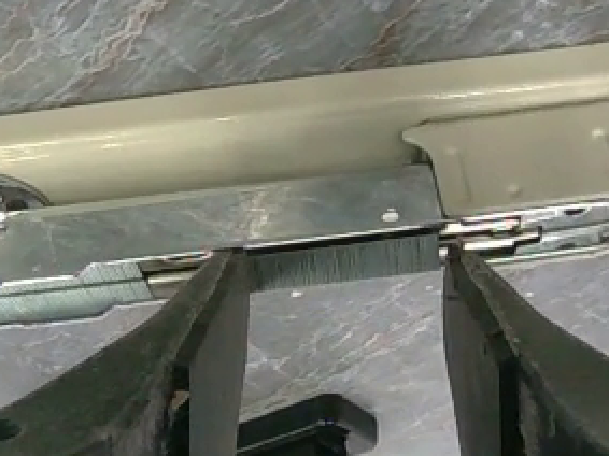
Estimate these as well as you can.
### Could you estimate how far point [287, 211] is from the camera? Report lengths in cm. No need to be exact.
It's roughly 15 centimetres from the lens.

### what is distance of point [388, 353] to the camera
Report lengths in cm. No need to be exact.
Roughly 24 centimetres.

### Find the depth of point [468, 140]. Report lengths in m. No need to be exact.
Roughly 0.15 metres.

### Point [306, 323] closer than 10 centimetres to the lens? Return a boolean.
false

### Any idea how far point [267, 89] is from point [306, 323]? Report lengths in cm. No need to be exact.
Approximately 9 centimetres.

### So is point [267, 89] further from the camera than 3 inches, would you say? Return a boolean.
true

